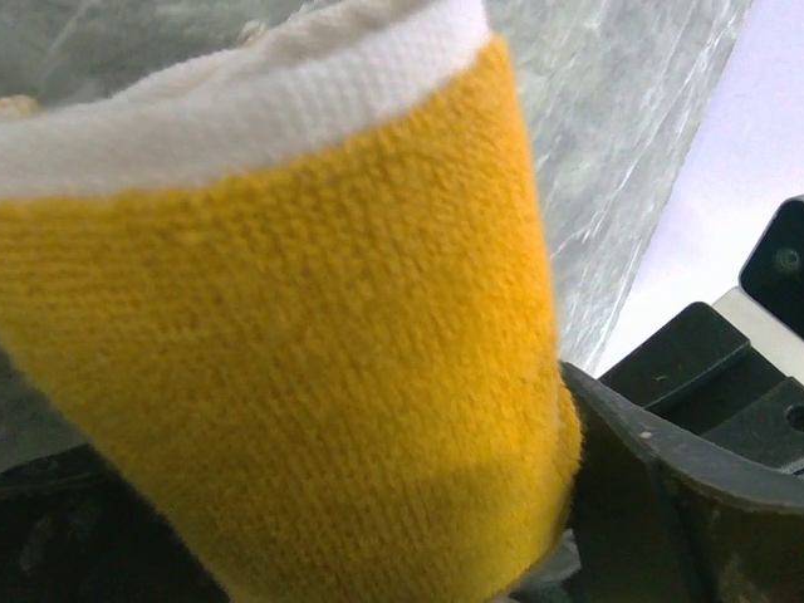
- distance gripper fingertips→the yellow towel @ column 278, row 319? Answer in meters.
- 0.096 meters from the fingertips.
